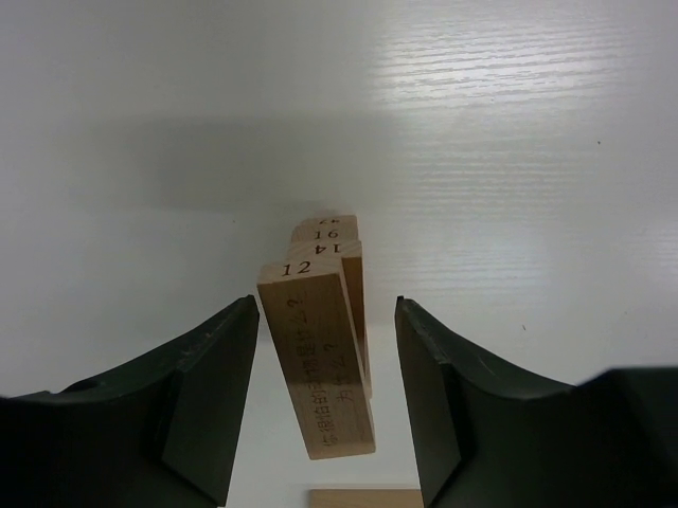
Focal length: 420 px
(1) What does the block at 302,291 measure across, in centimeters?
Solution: It measures about 2.4 centimeters.
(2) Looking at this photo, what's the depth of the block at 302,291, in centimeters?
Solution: That's 11.8 centimeters.
